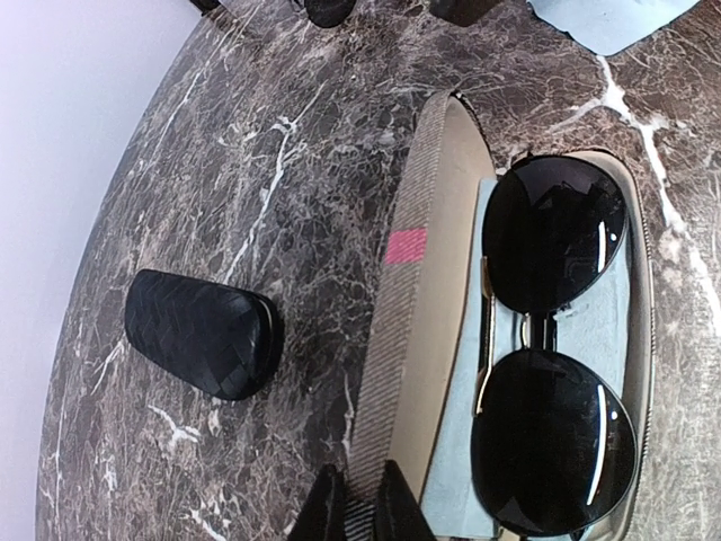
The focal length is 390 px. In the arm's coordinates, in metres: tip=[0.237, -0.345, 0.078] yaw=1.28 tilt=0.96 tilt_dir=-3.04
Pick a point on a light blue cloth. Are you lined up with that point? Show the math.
Light blue cloth: pixel (594, 337)
Going straight down, the gripper lands at: (438, 460)
Error right in the picture ≈ 0.067 m
Error up in the picture ≈ 0.037 m
Picture right, in the arm's axes = (cos(yaw), sin(yaw)) = (cos(1.28), sin(1.28)) = (0.287, 0.958)
Picture up, in the arm's axes = (-sin(yaw), cos(yaw)) = (-0.958, 0.287)
Move = error right × picture right + error up × picture up = 0.067 × (0.287, 0.958) + 0.037 × (-0.958, 0.287) = (-0.016, 0.075) m
Goal = tip + move = (0.237, -0.345) + (-0.016, 0.075) = (0.221, -0.270) m
Length of the move = √((-0.016)² + 0.075²) = 0.077 m
Lined up (within 0.02 m)? 0.077 ≥ 0.02, so no
